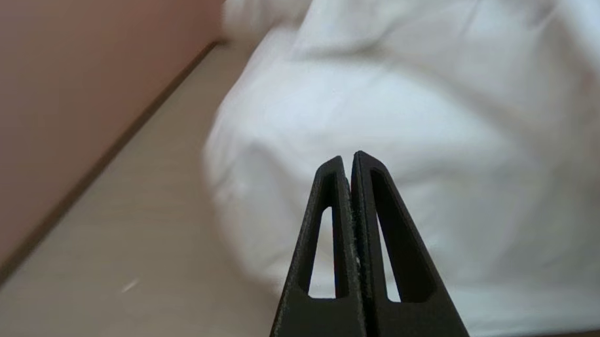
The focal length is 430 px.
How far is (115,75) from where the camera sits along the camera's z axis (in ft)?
5.20

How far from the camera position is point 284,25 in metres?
0.81

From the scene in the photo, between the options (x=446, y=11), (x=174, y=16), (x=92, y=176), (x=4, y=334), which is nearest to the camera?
(x=446, y=11)

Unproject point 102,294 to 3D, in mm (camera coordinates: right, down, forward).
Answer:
(-469, 300, 1007)

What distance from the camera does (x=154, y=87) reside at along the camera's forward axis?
6.208 ft

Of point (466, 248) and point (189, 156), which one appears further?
point (189, 156)

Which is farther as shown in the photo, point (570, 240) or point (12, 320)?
point (12, 320)

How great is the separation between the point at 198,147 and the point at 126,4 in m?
0.63

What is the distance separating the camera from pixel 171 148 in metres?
1.59

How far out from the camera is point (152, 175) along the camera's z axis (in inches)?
56.71

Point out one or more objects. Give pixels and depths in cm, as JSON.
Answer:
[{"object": "pink wall", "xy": [9, 78], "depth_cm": 111.3}]

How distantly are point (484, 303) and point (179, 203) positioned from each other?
980 mm

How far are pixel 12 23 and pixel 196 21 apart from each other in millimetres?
1332

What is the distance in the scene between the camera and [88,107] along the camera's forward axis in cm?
143.4

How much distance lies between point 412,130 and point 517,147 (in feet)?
0.37

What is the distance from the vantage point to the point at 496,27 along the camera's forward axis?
45.7 centimetres

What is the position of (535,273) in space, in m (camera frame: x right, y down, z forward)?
(0.296, 0.133, 0.517)

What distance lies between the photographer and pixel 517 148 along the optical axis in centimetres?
45.1
